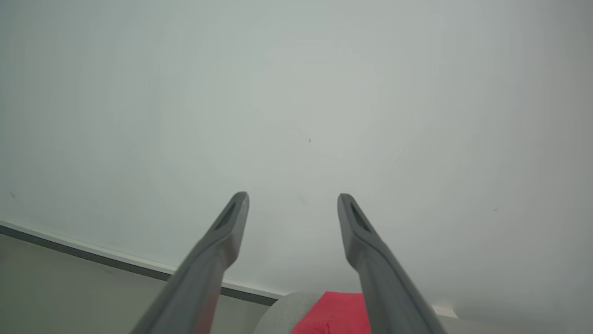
- range to the spot at x=50, y=310 (cm): 60
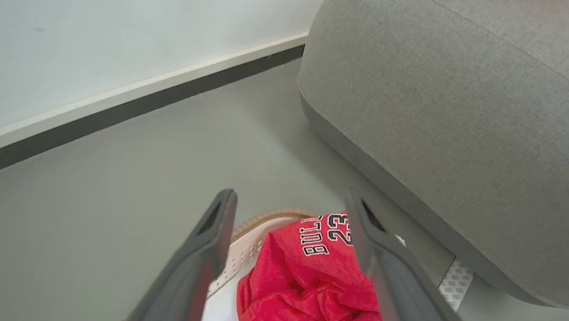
- range to the spot at x=230, y=51 (cm): 61
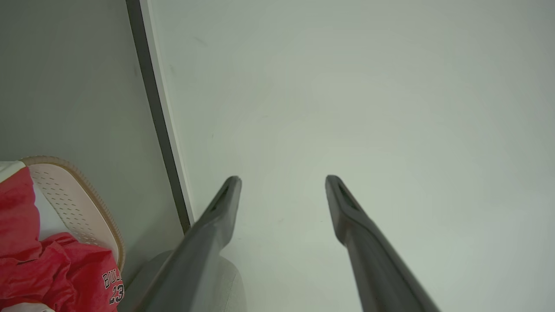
- range to the spot at x=171, y=52 (cm): 58
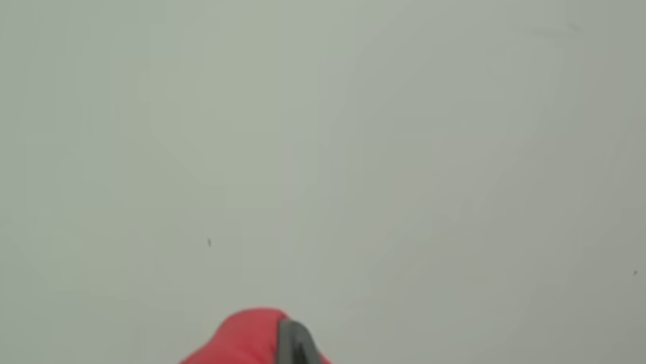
- range to the spot at x=146, y=214 (cm): 63
